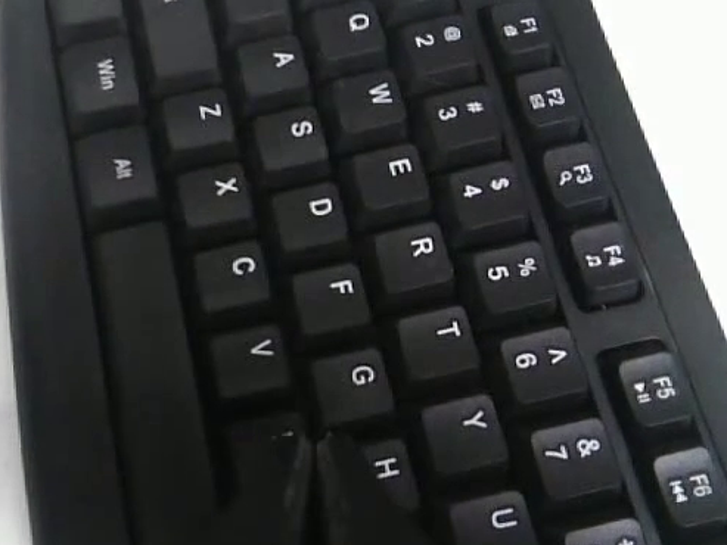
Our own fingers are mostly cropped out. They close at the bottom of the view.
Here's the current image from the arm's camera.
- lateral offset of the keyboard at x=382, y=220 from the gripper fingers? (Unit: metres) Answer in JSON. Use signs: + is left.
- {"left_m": -0.016}
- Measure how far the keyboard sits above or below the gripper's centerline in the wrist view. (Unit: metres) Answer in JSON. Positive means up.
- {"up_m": 0.040}
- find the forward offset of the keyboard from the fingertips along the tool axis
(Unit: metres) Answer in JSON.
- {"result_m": 0.052}
